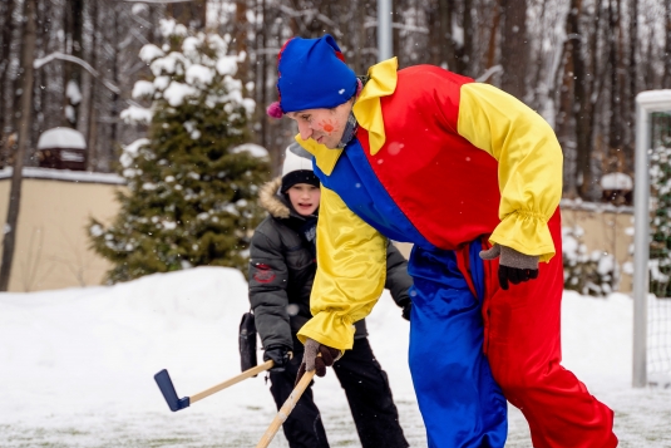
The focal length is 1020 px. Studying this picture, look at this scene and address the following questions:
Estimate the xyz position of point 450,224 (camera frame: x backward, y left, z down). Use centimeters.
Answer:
(-297, -34, 0)

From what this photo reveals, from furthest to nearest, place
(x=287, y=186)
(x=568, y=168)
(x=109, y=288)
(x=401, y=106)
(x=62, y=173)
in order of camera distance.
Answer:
(x=568, y=168), (x=62, y=173), (x=109, y=288), (x=287, y=186), (x=401, y=106)

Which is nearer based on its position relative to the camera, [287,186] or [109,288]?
[287,186]

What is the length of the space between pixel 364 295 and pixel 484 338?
0.46 m

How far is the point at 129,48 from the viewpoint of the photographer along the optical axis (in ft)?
85.1

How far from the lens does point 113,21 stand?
25.2 m

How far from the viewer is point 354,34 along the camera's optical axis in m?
18.5

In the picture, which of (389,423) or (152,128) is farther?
(152,128)

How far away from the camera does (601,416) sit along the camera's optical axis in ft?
9.68

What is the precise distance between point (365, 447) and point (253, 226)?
6608 mm

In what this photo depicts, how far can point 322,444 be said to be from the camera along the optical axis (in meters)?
4.15

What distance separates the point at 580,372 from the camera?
7935 millimetres

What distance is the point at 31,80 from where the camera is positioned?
14.8 metres

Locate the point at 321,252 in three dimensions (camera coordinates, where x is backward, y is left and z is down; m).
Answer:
(-3.30, 0.04, 0.09)

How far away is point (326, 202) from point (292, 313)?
3.30ft

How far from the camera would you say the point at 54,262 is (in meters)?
15.0

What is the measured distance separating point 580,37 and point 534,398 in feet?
56.5

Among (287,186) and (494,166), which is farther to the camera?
(287,186)

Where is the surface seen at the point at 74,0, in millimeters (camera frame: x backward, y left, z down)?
(-18441, 4588, -3935)

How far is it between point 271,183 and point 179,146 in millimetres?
6617

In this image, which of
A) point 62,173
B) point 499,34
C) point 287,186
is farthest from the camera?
point 499,34

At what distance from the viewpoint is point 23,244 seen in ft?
48.8

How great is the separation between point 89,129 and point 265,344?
20.4 meters
